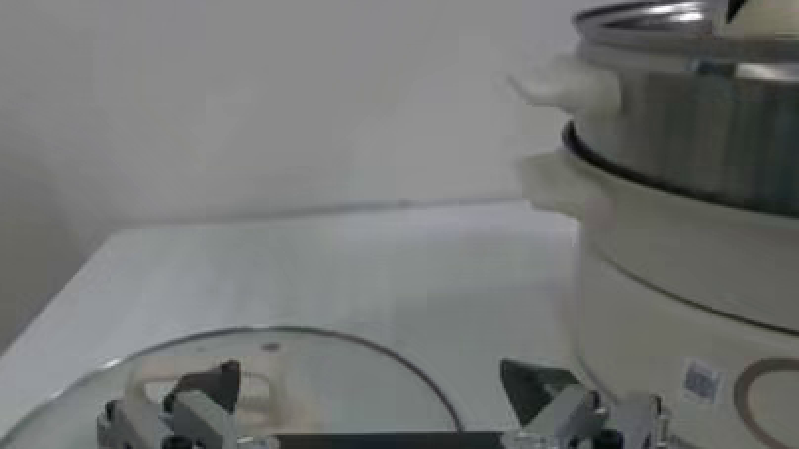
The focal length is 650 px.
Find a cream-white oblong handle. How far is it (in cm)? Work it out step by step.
Position in the image: (566, 86)
Edge pixels: (524, 73), (620, 98)
Apparent size = √((620 − 524)² + (98 − 73)²) = 99 px
True size ≈ 5.6 cm
Distance from the camera = focal length × true size ÷ apparent size = 650 × 5.6 ÷ 99 = 36.8 cm
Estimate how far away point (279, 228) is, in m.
0.71
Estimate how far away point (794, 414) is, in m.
0.30
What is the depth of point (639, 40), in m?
0.31
